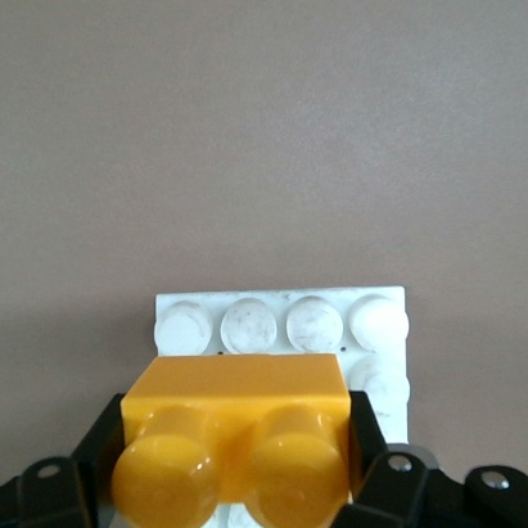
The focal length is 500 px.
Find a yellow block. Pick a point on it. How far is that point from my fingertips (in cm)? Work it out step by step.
Where the fingertips would meet: at (241, 413), depth ≈ 16.4 cm
Yellow block: at (230, 428), depth ≈ 13.3 cm
Forward = object depth - fingertip depth = 13.3 - 16.4 = -3.1 cm
Right of the fingertips ≈ -0.1 cm
Down from the fingertips ≈ -0.8 cm
Total distance = √(forward² + right² + down²) = √((-3.1)² + (-0.1)² + (-0.8)²) = 3.2 cm
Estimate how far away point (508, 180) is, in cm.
26.4
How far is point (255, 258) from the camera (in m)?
0.263
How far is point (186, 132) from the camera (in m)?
0.259
